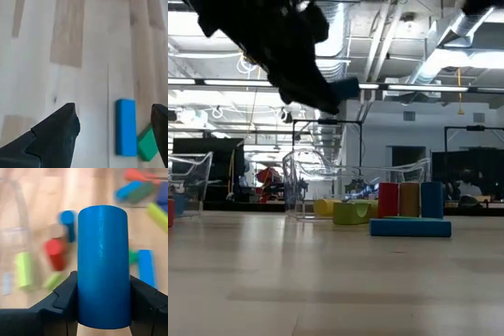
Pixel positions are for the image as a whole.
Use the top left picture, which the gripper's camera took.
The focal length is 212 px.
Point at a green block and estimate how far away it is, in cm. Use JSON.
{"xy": [148, 144], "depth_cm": 28.7}
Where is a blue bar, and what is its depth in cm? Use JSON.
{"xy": [126, 125], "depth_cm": 28.3}
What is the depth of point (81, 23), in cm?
32.7
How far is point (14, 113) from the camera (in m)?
0.241
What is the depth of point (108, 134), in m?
0.284
